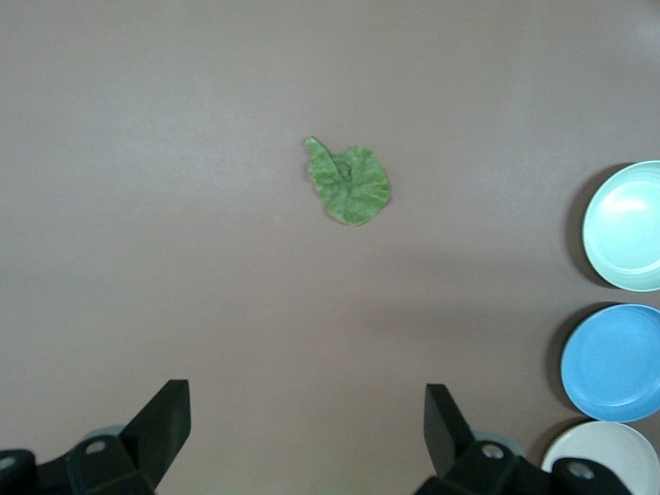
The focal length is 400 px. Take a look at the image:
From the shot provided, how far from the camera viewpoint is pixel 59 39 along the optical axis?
1.878ft

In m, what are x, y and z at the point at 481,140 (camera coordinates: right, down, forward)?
(0.223, -0.168, 0.599)

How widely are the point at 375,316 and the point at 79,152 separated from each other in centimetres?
51.4

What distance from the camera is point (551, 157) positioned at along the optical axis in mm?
604

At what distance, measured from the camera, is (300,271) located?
62.3 centimetres

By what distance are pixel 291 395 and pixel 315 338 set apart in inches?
4.09

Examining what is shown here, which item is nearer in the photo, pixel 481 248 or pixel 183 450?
pixel 481 248

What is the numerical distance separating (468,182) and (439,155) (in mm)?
61

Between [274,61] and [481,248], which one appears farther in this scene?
[481,248]

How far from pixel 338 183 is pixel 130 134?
0.319 metres

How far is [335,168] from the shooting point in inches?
23.38

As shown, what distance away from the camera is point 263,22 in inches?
22.56

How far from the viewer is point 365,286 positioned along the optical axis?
62.7 centimetres

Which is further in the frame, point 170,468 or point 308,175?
point 170,468

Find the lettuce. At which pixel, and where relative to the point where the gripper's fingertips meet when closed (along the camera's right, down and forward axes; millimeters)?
(351, 183), offset (37, -166, 435)

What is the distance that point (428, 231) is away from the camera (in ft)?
2.024

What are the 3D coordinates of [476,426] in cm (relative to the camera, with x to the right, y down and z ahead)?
(23.9, 29.0, 66.1)

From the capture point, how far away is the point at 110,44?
0.574m
